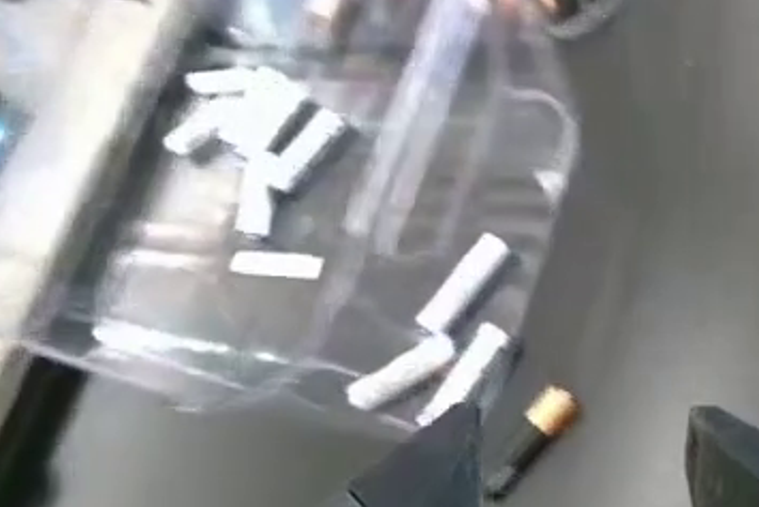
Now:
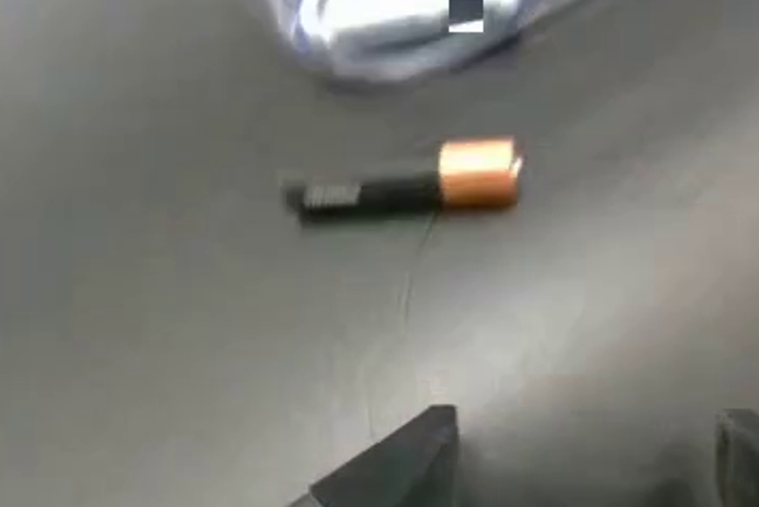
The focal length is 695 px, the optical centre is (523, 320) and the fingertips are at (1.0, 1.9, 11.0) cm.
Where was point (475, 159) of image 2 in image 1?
[545, 405]
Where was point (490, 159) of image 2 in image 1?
[552, 399]
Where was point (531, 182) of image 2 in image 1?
[581, 395]
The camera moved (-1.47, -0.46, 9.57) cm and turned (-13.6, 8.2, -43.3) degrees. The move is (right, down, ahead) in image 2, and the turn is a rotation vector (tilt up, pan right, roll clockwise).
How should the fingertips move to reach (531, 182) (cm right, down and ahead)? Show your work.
In image 1: (581, 395)
Lens distortion: small
Corrected for the turn = (581, 395) rotated by (13.6, -8.2, 43.3) degrees = (483, 228)
Parallax in x = 483 - 531 = -48 px
Pixels from centre = 483 - 523 = -40 px
Depth = (focal length * move right - pixels from centre * move ahead) / parallax = (695 * (-1.47) - (-40) * 9.57) / (-48) = (-1021.65 - (-382.8)) / (-48) = -638.85 / (-48) = 13.3 cm
Right of the camera = (x - centre x) * depth / focal length = (531 - 523) * 13.3 / 695 = 0.2 cm
Down from the camera = (y - centre y) * depth / focal length = (182 - 320) * 13.3 / 695 = -2.6 cm
From the fingertips = (right, down, depth) - fingertips = (0.2, -2.6, 13.3) - (1.0, 1.9, 11.0) = (-0.8, -4.5, 2.3) cm
Between the fingers? no
